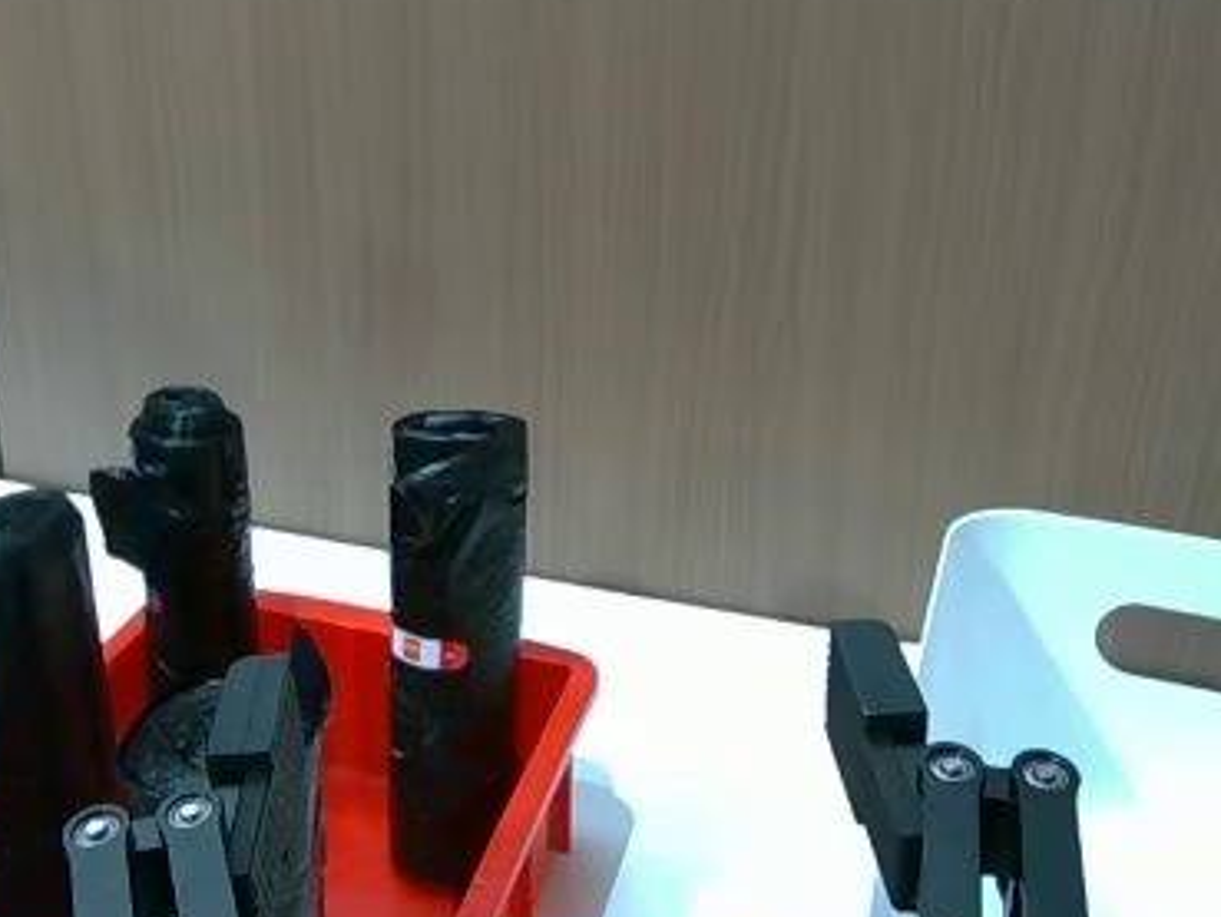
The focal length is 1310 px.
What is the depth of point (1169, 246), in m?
0.53
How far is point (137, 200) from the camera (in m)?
0.67
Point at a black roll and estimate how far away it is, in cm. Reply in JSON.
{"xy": [454, 458], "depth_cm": 42.1}
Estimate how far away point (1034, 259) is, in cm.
54.3
